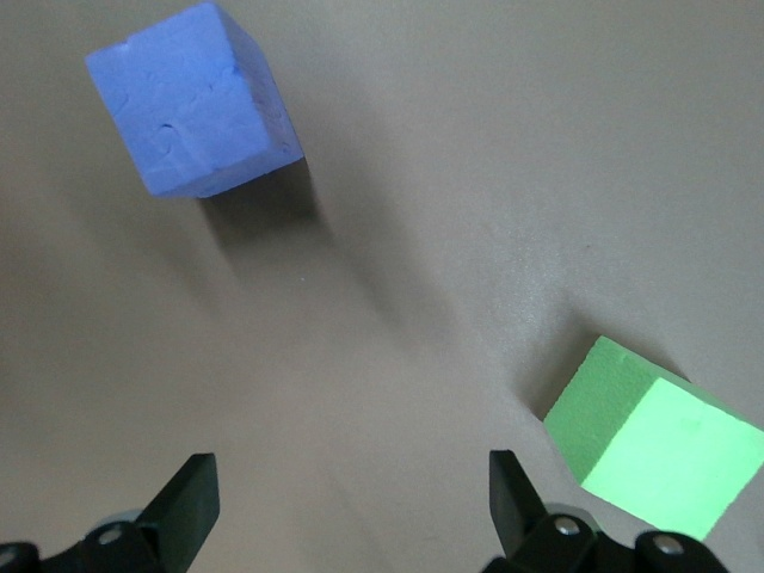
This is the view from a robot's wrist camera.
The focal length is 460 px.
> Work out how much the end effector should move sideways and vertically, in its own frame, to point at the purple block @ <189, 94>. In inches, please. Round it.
3 in to the left, then 5 in up.
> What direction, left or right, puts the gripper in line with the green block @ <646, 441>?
Right.
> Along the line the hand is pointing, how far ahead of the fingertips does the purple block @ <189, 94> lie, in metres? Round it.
0.04 m.
